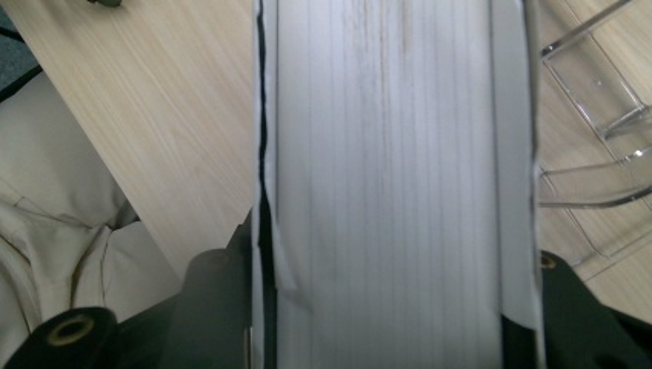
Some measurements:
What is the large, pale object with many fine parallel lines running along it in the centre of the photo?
It appears to be a thick book or bound stack of pages, seen from its page edges.

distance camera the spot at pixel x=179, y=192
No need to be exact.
30 cm.

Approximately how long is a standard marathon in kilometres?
About 42 kilometres.

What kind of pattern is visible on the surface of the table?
The table has a light wood-grain pattern of fine streaks.

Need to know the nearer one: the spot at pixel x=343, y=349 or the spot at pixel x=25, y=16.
The spot at pixel x=343, y=349.

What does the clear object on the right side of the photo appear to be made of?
It appears to be made of transparent plastic.

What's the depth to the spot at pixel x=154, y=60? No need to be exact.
31 cm.

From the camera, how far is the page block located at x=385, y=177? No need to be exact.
7 cm.

